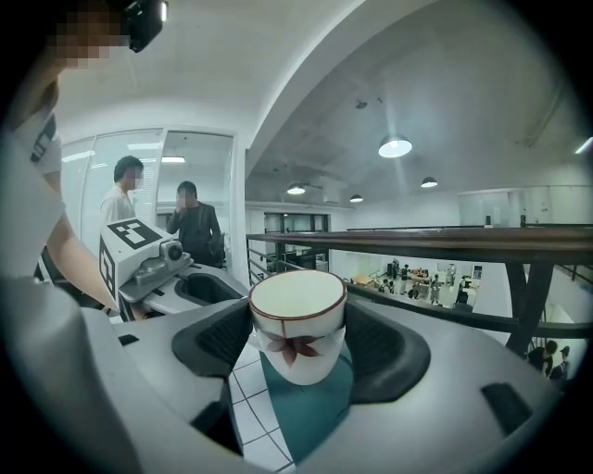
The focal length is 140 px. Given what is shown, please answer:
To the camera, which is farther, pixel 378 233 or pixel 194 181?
pixel 194 181

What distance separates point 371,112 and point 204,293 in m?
3.27

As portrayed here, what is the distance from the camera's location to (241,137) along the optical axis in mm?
1579

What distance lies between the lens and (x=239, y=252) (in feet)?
5.29

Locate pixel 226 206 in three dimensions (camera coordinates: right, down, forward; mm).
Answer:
(-869, -342, 1609)

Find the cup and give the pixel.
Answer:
(296, 323)

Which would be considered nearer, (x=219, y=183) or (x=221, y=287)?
(x=221, y=287)

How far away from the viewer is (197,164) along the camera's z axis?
1.40m

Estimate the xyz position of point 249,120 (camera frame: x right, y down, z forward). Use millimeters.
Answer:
(-673, -1625, 1618)

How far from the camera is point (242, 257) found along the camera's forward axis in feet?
5.34

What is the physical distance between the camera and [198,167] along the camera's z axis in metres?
1.42

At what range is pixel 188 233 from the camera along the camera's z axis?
126.2 centimetres

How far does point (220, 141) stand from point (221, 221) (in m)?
1.07

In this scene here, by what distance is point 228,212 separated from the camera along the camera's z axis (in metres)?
1.59

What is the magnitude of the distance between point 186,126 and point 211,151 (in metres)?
0.48

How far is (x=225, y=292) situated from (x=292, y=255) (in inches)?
229.89

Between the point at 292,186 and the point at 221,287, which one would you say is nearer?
the point at 221,287

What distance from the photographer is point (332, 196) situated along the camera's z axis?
14.654ft

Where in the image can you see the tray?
(306, 421)
